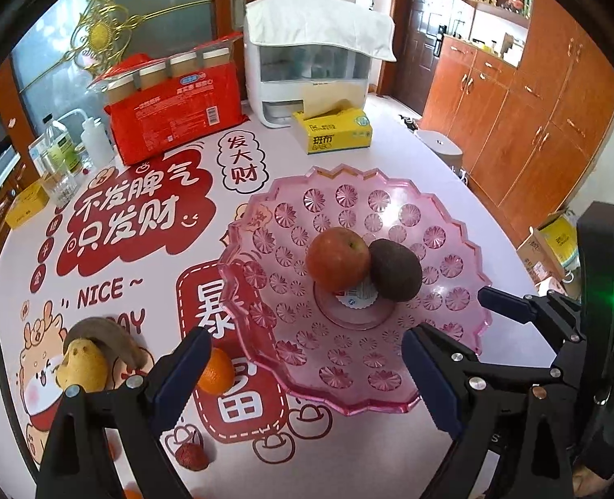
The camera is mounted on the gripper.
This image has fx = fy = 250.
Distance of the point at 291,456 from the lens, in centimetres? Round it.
approximately 17 cm

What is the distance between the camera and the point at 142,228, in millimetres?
approximately 324 mm

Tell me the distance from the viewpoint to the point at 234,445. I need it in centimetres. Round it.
approximately 18 cm

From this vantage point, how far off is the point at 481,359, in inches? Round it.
approximately 9 in

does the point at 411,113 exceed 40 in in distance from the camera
yes

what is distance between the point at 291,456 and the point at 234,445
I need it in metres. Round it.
approximately 0.06 m

